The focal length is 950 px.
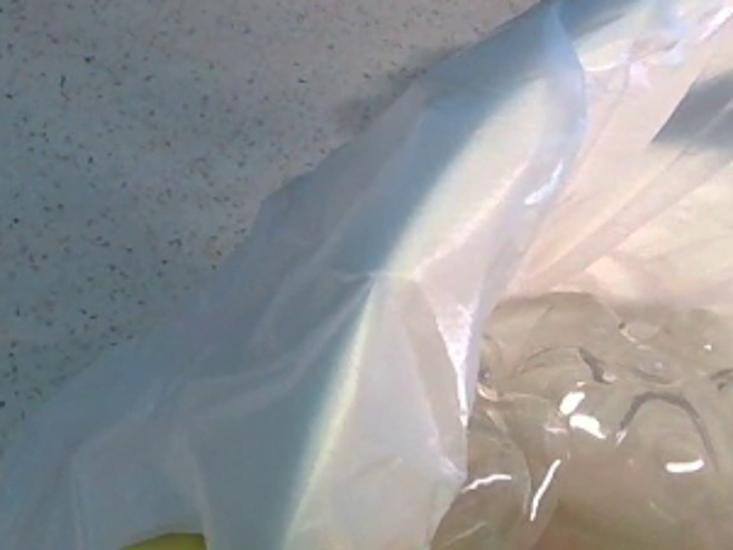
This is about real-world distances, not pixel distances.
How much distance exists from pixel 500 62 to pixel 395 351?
0.125 feet

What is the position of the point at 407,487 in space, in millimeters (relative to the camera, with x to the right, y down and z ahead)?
(3, 17, 77)

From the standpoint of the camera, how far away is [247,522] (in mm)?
74

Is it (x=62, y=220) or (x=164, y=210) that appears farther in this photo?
(x=164, y=210)

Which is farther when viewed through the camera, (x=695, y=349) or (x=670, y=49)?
(x=695, y=349)

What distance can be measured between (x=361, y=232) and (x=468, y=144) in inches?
0.54

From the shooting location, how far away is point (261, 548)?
7.1cm

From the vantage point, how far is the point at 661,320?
0.217 m

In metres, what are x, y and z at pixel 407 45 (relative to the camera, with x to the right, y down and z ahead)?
(0.022, -0.126, 0.525)

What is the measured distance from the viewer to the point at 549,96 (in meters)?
0.099

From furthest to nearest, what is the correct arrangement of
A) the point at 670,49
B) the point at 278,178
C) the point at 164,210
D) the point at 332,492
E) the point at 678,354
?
1. the point at 278,178
2. the point at 164,210
3. the point at 678,354
4. the point at 670,49
5. the point at 332,492

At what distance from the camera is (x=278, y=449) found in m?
0.076

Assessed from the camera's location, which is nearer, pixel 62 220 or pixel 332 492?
pixel 332 492

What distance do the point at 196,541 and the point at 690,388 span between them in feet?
0.563

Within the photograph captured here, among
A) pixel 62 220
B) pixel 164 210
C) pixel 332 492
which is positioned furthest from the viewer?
pixel 164 210

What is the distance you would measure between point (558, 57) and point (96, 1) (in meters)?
0.382

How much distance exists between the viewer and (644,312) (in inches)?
8.42

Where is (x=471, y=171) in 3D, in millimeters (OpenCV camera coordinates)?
(9, -10, 90)

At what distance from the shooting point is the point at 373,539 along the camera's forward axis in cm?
7.4

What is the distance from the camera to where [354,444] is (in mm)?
76

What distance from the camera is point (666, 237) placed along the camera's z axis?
0.191m

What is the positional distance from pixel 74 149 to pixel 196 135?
60mm
